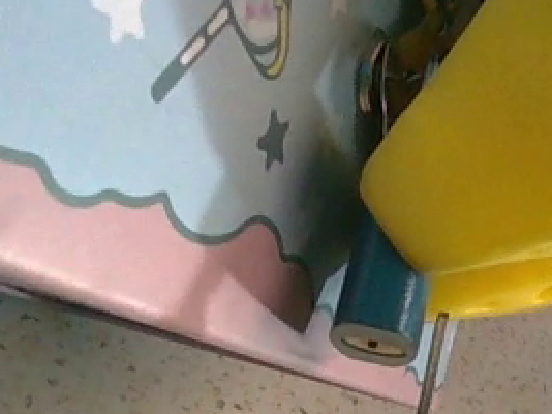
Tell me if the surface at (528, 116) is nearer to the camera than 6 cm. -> nope
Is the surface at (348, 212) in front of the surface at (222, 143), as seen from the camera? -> nope
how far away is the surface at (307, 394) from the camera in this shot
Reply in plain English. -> It's roughly 26.9 cm from the lens.
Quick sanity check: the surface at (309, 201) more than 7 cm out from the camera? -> yep
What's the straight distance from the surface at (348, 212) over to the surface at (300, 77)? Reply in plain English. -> Approximately 2.5 cm.
